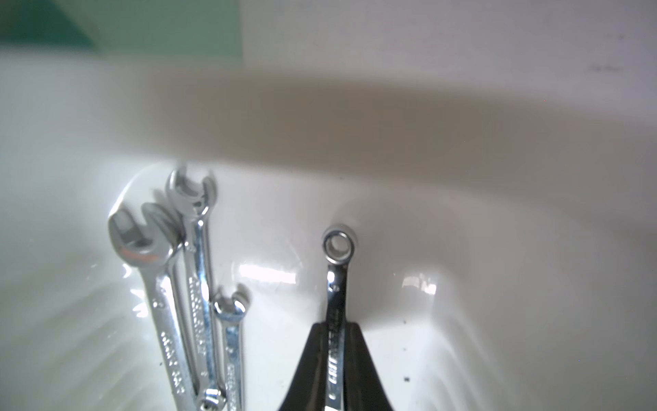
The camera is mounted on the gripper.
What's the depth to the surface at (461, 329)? 9.9 centimeters.
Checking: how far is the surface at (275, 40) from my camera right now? 6.8 centimeters.
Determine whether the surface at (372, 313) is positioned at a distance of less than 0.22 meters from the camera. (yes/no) Yes.
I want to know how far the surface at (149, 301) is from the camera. 10.3 centimeters.
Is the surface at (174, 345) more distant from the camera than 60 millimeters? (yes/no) Yes.
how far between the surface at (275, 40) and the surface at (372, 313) 10.0 centimeters.
